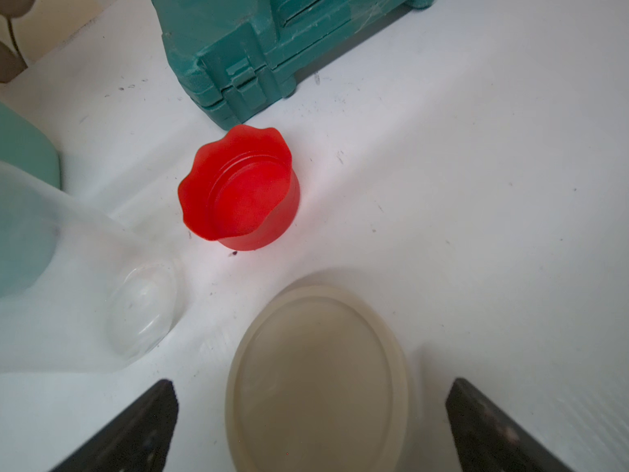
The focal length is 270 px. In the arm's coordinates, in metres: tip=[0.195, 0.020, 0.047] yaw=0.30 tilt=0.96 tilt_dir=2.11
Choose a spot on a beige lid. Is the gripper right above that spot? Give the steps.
Beige lid: pixel (316, 390)
Spot straight below the gripper: (331, 392)
Gap right in the image ~ -0.006 m
Gap up in the image ~ 0.001 m
Image right, in the arm's axes = (cos(yaw), sin(yaw)) = (cos(0.30), sin(0.30)) = (0.955, 0.296)
Image up, in the arm's axes = (-sin(yaw), cos(yaw)) = (-0.296, 0.955)
Move = gap right * image right + gap up * image up = -0.006 * (0.955, 0.296) + 0.001 * (-0.296, 0.955) = (-0.006, -0.001) m
Goal = tip + move = (0.195, 0.020) + (-0.006, -0.001) = (0.189, 0.019) m
Length of the move = sqrt((-0.006)**2 + (-0.001)**2) = 0.006 m
Lined up (within 0.02 m)? 0.006 < 0.02, so yes
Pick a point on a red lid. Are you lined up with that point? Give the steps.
Red lid: pixel (238, 192)
Spot straight below the gripper: (331, 392)
Gap right in the image ~ -0.062 m
Gap up in the image ~ 0.112 m
Image right, in the arm's axes = (cos(yaw), sin(yaw)) = (cos(0.30), sin(0.30)) = (0.955, 0.296)
Image up, in the arm's axes = (-sin(yaw), cos(yaw)) = (-0.296, 0.955)
Move = gap right * image right + gap up * image up = -0.062 * (0.955, 0.296) + 0.112 * (-0.296, 0.955) = (-0.092, 0.089) m
Goal = tip + move = (0.195, 0.020) + (-0.092, 0.089) = (0.103, 0.109) m
Length of the move = sqrt((-0.092)**2 + 0.089**2) = 0.128 m
Lined up (within 0.02 m)? 0.128 >= 0.02, so no
